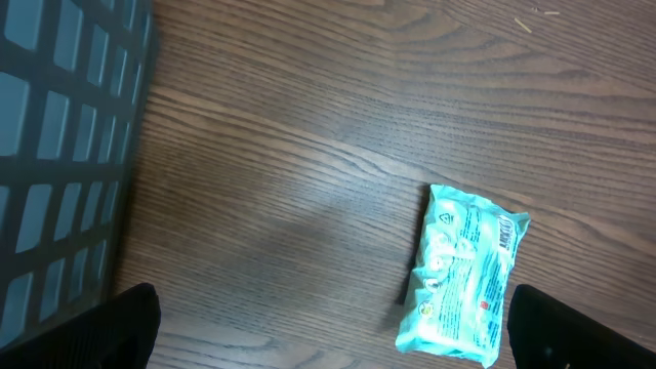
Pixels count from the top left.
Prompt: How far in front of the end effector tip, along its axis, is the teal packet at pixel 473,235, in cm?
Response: Estimated 13.8 centimeters.

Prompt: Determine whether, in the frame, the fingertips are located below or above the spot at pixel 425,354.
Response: In the frame, the fingertips are above the spot at pixel 425,354.

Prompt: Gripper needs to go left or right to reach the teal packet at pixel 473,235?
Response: Looks like right.

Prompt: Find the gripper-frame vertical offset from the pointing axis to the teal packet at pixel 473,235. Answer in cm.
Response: You'd move 7.1 centimeters down.

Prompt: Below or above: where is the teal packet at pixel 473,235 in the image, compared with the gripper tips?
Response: The teal packet at pixel 473,235 appears above the gripper tips in the image.

